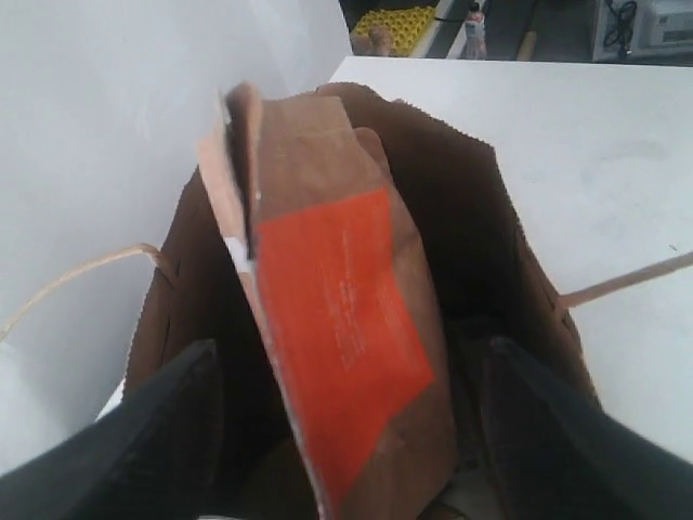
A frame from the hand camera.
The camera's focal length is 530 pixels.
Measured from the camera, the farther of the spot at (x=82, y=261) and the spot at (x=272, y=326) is the spot at (x=82, y=261).
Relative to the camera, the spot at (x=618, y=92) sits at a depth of 61.2cm.
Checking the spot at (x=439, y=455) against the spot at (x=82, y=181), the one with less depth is the spot at (x=439, y=455).
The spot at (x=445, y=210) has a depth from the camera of 23.4cm.
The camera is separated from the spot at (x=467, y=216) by 22.4cm.
